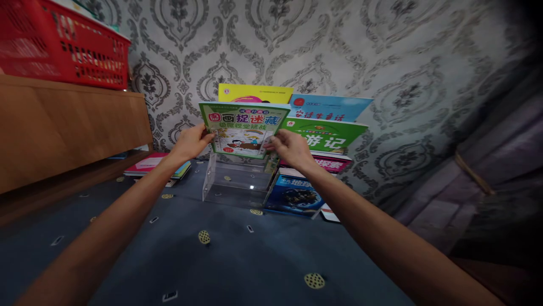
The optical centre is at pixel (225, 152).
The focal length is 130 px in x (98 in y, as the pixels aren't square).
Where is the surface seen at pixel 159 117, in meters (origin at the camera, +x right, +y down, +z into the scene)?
(-0.354, -0.245, 0.712)

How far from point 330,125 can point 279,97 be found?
147 mm

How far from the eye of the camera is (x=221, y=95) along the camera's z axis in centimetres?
35.0

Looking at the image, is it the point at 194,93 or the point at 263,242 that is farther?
the point at 194,93

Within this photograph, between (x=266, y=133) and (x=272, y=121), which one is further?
(x=266, y=133)

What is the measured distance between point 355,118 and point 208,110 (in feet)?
1.160

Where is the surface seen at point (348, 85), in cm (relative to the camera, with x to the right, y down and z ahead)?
(46.2, -33.7, 50.7)

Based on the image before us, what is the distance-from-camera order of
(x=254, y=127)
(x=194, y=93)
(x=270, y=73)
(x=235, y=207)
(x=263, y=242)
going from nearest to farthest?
(x=254, y=127)
(x=263, y=242)
(x=235, y=207)
(x=270, y=73)
(x=194, y=93)

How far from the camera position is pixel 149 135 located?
2.476ft

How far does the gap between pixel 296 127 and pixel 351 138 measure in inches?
5.19

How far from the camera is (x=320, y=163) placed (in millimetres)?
336

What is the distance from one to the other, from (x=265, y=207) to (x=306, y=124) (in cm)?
34.3

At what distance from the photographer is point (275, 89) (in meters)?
0.319

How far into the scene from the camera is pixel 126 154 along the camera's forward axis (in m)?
0.695

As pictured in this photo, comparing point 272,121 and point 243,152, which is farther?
point 243,152

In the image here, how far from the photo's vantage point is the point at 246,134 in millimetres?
331

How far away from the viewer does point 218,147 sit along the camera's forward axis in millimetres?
409

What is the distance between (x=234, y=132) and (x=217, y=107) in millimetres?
97

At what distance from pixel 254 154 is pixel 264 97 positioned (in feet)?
0.664

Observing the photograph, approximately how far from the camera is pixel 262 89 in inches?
12.75

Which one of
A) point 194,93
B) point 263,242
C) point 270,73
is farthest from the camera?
point 194,93

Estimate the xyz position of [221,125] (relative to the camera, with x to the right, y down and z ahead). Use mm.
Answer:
(-10, -83, 306)

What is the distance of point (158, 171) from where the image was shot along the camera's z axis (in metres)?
0.245
